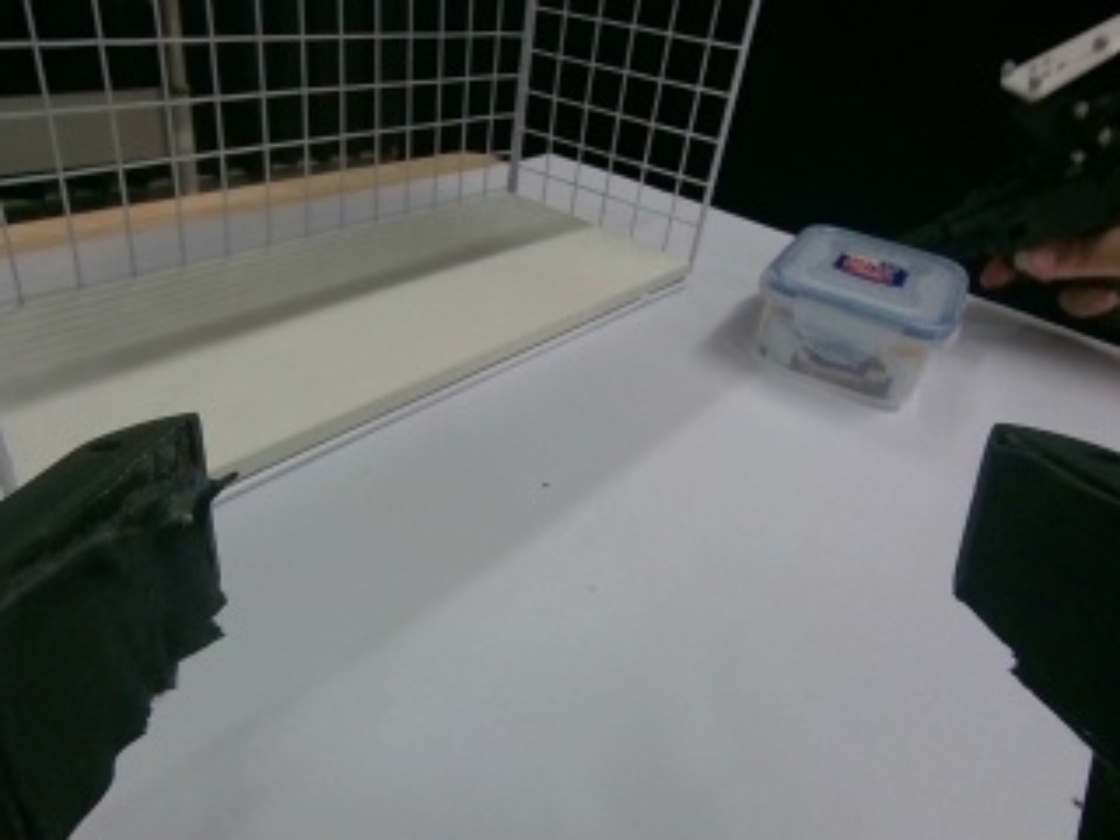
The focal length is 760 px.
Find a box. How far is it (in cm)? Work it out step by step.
Location: (862, 313)
Endpoints: (760, 281), (942, 342)
Size in pixels = sqrt((942 - 760)**2 + (342 - 281)**2) = 192 px
True size ~ 8.9 cm
Distance = focal length * true size / size in pixels = 760 * 8.9 / 192 = 35.2 cm
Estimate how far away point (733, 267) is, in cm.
53.2
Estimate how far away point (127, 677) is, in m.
0.072
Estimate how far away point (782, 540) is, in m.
0.290
